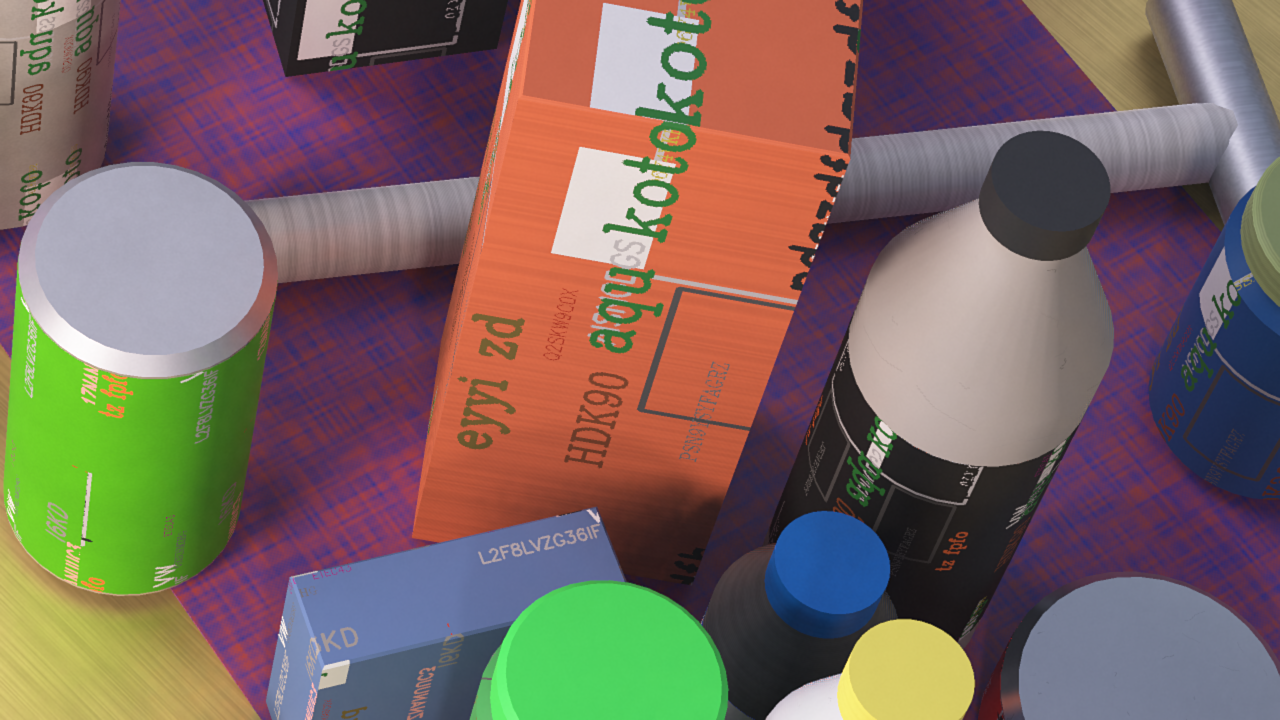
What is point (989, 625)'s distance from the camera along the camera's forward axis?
3.673 ft

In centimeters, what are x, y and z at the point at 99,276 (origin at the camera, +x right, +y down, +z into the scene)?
(-13.7, -2.1, 98.7)

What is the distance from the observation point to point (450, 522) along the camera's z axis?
1093 millimetres

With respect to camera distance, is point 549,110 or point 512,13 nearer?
point 549,110

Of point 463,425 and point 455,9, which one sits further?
point 455,9

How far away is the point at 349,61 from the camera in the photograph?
46.56 inches

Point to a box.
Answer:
[635,264]

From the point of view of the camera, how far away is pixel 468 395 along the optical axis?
1.037m

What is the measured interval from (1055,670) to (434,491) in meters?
0.178

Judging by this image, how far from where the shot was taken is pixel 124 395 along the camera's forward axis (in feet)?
3.233

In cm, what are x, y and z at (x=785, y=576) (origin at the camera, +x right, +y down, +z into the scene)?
(3.7, 5.5, 98.5)

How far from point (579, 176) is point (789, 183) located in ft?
0.168

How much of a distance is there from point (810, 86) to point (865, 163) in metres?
0.228

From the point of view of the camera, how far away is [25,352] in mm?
1001

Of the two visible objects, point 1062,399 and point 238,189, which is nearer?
point 1062,399

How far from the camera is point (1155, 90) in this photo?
123.7 cm

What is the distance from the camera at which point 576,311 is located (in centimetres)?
99.9

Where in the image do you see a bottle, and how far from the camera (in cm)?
[964,381], 98.0 cm
